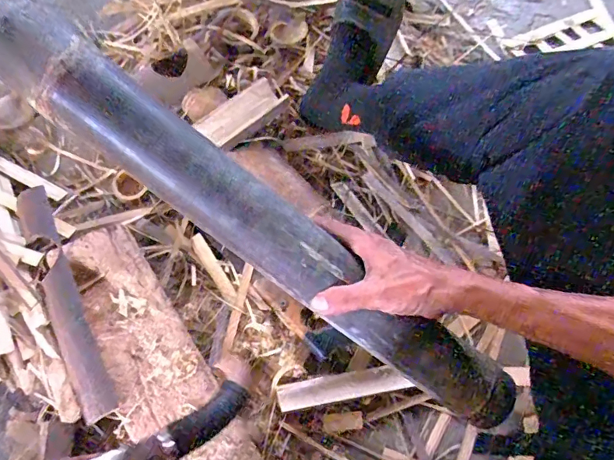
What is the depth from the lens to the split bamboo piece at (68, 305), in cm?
62.5
